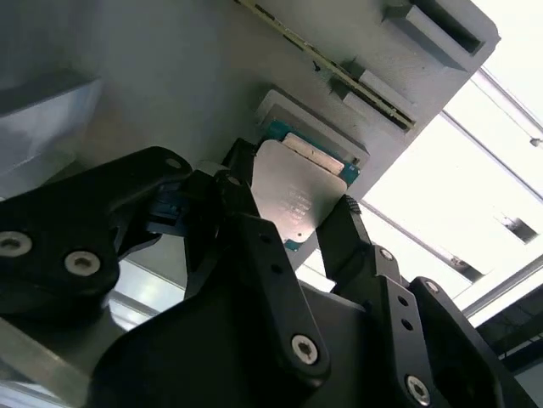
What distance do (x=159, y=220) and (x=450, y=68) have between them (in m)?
0.140

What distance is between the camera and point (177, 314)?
69 mm

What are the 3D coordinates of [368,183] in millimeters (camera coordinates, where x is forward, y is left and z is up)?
(179, -52, 10)

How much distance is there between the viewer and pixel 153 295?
232 mm

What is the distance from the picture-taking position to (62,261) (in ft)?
0.203

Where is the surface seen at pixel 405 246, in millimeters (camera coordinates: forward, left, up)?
(208, -84, -28)

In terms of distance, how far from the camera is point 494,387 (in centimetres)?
8.1

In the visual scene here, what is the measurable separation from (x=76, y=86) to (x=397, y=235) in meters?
0.185

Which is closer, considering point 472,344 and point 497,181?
point 472,344

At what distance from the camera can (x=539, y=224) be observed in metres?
0.199

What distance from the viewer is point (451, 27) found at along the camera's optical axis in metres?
0.126

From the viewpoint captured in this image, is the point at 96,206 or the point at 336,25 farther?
the point at 336,25

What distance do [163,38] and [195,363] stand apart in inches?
5.38

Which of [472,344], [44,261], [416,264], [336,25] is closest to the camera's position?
[44,261]

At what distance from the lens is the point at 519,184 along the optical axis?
187 mm

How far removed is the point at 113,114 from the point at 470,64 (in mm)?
158

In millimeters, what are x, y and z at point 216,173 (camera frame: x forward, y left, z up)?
(117, 19, 10)

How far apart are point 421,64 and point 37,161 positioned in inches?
7.78

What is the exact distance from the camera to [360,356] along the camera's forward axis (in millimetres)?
78

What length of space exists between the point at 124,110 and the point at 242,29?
6.8 cm

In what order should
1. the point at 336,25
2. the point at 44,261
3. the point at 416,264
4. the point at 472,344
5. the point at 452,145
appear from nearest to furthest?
the point at 44,261 → the point at 472,344 → the point at 336,25 → the point at 452,145 → the point at 416,264

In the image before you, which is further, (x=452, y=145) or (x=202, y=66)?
(x=452, y=145)

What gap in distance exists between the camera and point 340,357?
0.074m
